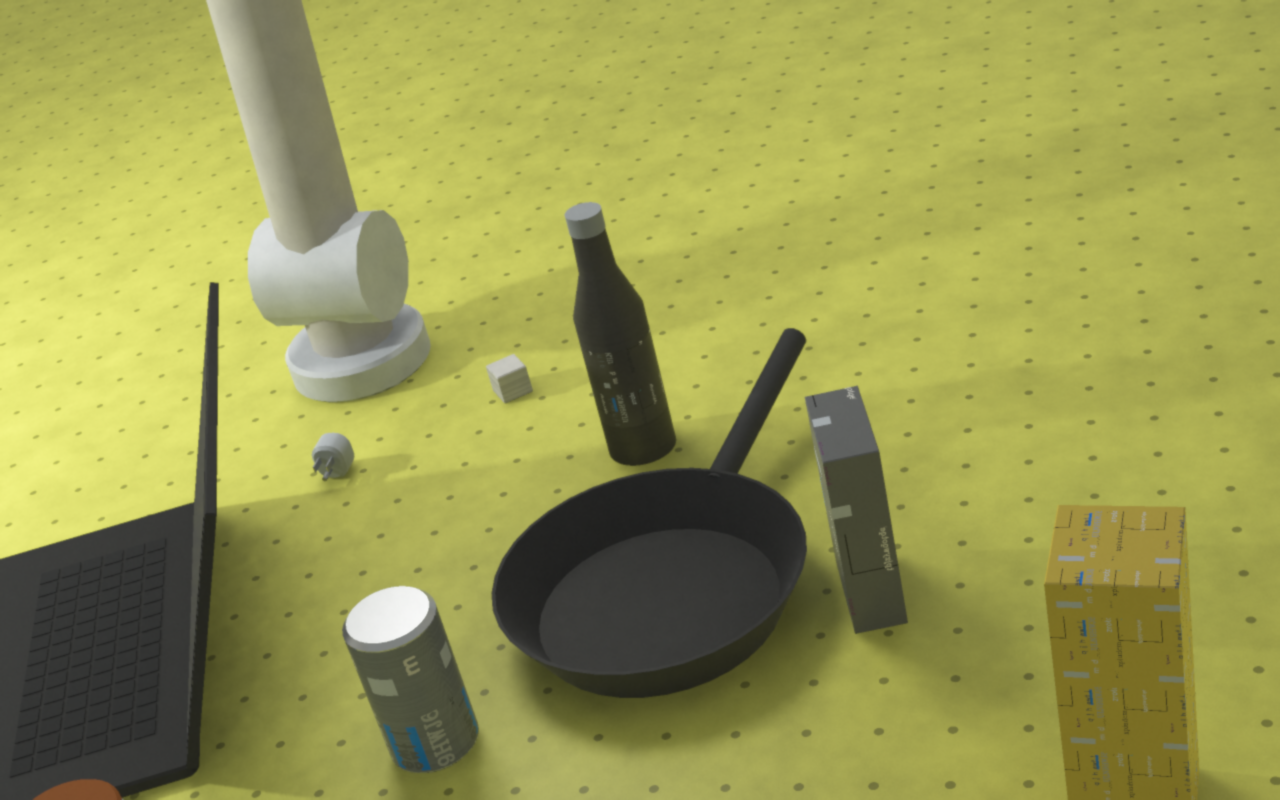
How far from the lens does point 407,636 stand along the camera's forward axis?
3.796ft

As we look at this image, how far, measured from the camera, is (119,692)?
4.429 feet

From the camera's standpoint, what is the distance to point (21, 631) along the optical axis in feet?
4.755

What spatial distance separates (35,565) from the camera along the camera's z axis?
60.23 inches

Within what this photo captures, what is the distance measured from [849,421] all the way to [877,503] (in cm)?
6.0

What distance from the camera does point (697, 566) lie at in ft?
4.409

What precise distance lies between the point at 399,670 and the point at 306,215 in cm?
58.7

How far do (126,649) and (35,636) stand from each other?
0.098m

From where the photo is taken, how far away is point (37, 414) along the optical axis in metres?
1.793

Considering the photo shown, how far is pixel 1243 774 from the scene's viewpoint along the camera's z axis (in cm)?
106.5

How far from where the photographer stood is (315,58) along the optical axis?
1581 mm

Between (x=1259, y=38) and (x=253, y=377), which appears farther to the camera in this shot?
(x=1259, y=38)

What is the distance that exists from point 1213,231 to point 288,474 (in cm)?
88.2

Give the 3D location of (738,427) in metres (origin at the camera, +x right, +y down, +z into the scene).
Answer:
(0.080, 0.022, 1.403)

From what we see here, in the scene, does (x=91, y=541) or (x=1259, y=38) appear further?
(x=1259, y=38)

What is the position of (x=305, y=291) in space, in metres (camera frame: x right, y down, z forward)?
(-0.315, -0.102, 1.632)

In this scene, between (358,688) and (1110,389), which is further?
(1110,389)

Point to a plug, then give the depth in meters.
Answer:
[332,456], 1.550 meters
